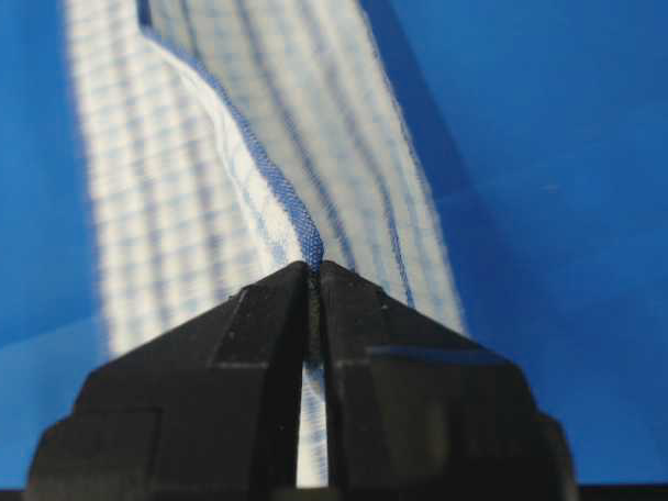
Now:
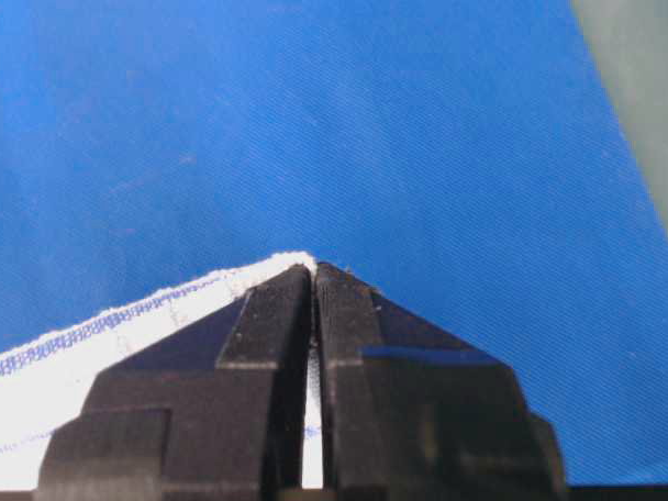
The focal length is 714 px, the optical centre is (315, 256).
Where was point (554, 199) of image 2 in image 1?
out of view
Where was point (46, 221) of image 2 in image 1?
out of view
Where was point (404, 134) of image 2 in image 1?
out of view
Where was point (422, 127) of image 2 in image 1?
out of view
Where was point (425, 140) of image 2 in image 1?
out of view
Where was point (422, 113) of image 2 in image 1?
out of view
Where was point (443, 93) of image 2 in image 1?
out of view
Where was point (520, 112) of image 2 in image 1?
out of view
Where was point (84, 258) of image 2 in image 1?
out of view
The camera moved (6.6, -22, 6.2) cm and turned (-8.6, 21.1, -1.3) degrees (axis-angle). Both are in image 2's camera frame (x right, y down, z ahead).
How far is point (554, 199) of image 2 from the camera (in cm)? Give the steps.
Match in image 1: out of view, so can't triangulate
Depth ≈ 28.0 cm
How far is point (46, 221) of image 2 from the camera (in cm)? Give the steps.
Match in image 1: out of view, so can't triangulate
Depth ≈ 26.1 cm
